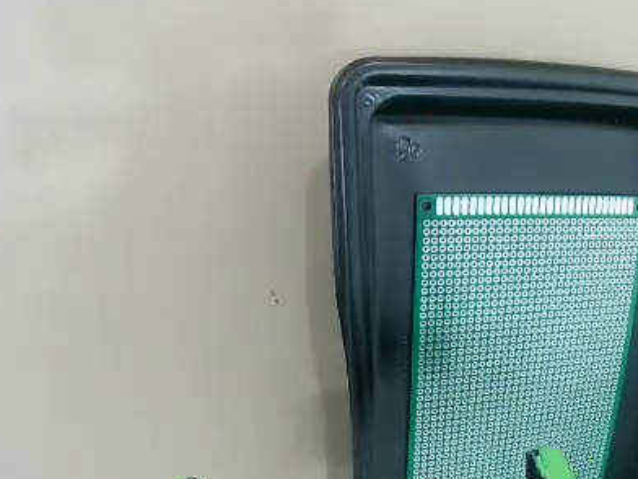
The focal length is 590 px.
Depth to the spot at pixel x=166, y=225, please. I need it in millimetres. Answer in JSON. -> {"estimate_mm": 156}
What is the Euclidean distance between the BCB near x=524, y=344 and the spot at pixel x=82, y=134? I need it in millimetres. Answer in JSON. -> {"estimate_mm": 146}
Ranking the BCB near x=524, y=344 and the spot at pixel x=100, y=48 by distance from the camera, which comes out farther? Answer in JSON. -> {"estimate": "BCB near x=524, y=344"}
